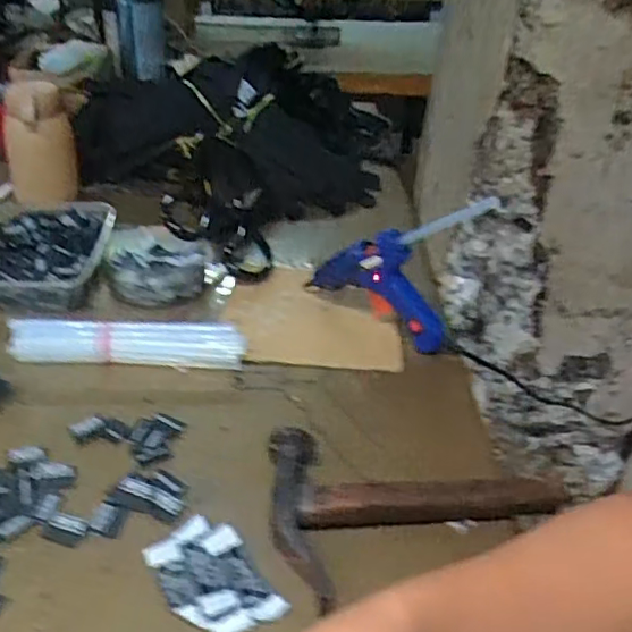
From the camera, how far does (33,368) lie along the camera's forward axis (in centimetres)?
53.3

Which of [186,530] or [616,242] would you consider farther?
[616,242]

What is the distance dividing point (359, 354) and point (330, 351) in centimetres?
2.4

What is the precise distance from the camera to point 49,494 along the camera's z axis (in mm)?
416

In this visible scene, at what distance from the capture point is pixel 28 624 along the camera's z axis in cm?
34.5

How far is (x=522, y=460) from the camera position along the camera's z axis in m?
0.694

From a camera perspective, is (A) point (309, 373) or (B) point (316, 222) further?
(B) point (316, 222)

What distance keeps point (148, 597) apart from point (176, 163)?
2.055 ft

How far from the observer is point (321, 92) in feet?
3.298

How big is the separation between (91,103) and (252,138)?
226 mm

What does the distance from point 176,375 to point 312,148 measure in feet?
1.566

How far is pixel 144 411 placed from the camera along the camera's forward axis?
1.625 feet

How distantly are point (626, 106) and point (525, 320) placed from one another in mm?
194

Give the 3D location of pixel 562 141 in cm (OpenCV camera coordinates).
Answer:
(18.5, -13.1, 51.2)

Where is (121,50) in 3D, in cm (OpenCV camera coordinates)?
(-33.7, -46.0, 115.4)

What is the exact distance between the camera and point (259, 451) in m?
0.469

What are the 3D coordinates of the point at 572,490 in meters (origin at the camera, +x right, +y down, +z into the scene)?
(0.272, 0.186, 0.714)

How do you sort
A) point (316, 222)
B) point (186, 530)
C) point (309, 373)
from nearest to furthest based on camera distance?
point (186, 530) → point (309, 373) → point (316, 222)

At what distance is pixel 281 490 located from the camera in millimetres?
407

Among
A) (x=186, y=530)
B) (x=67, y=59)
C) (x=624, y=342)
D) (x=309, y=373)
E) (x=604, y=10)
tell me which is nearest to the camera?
(x=186, y=530)

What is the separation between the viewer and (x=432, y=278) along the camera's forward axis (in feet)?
2.245

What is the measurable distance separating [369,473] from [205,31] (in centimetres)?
151.1

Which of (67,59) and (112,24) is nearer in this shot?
(67,59)
